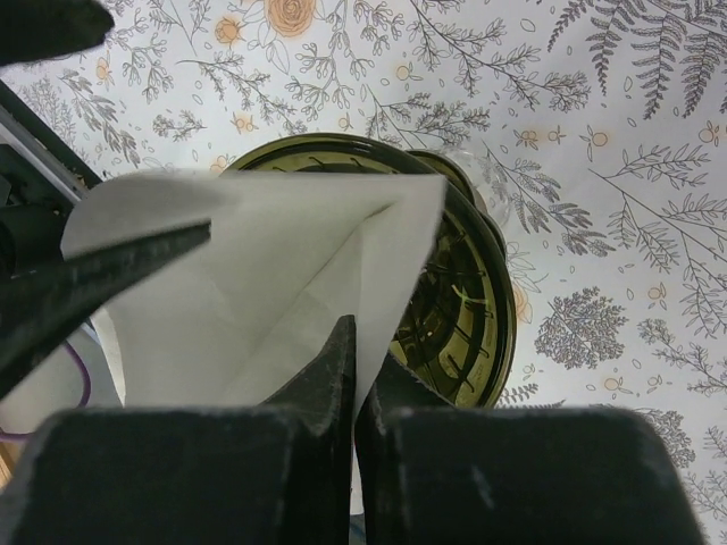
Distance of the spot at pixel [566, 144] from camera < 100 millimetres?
No.
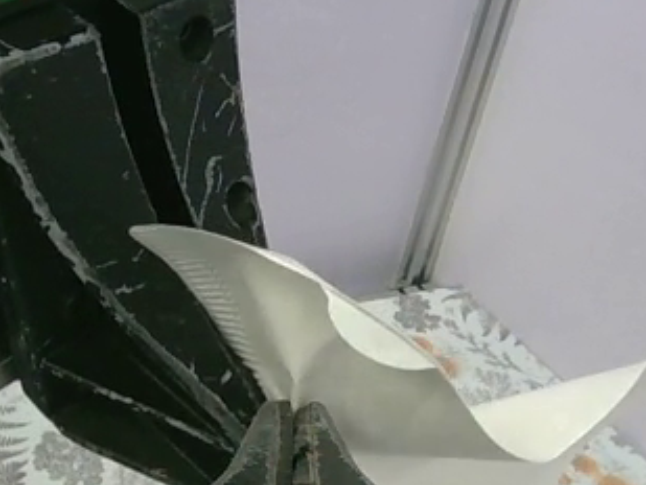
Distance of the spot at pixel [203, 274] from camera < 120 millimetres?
No.
